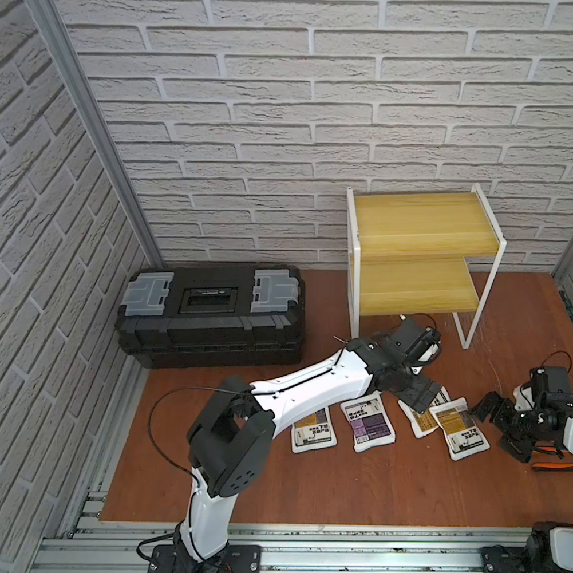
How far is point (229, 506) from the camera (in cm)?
58.6
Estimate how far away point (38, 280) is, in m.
0.750
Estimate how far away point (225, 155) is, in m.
0.981
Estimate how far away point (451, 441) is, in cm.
89.4
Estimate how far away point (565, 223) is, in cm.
113.3
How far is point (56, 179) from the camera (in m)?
0.800
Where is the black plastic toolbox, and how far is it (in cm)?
(168, 316), 90.4 cm
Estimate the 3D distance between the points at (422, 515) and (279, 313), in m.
0.504
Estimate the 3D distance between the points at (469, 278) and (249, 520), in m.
0.721
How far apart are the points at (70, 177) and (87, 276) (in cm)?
20.5
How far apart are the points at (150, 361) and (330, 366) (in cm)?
59.4
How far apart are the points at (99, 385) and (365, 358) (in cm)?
69.1
